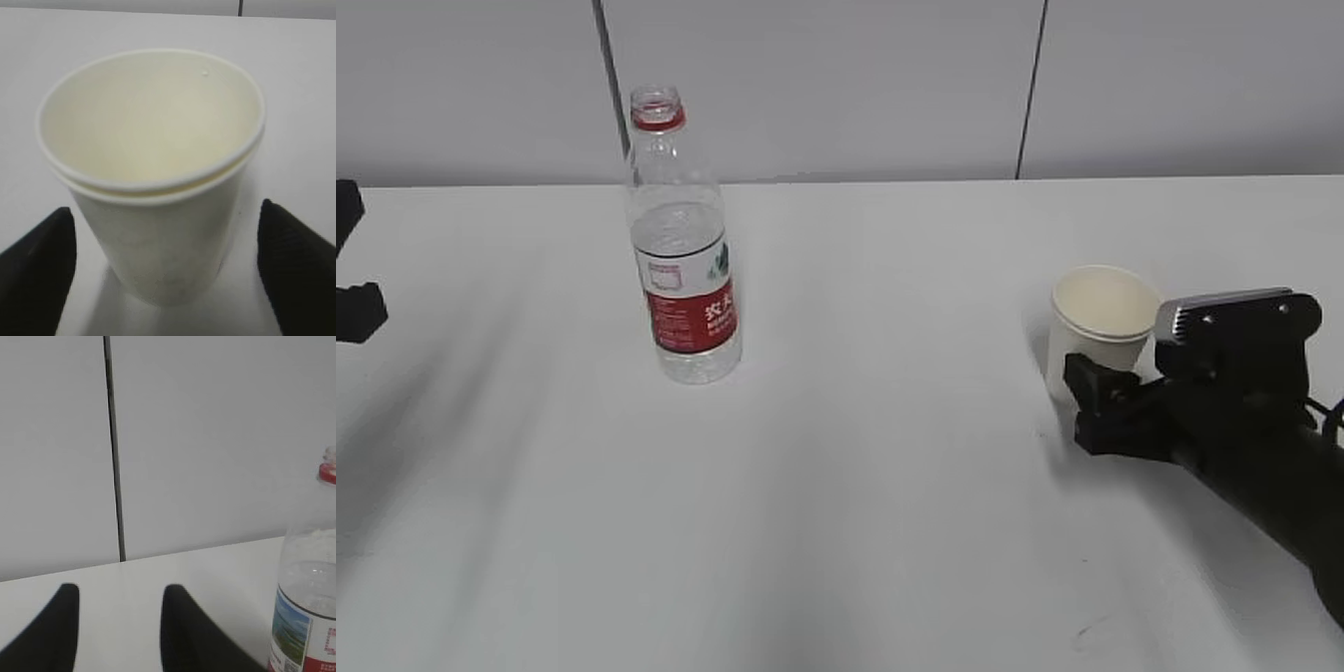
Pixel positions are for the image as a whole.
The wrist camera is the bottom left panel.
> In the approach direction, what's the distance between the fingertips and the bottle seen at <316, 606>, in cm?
9.4 cm
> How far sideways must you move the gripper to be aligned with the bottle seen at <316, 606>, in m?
right by 0.121 m
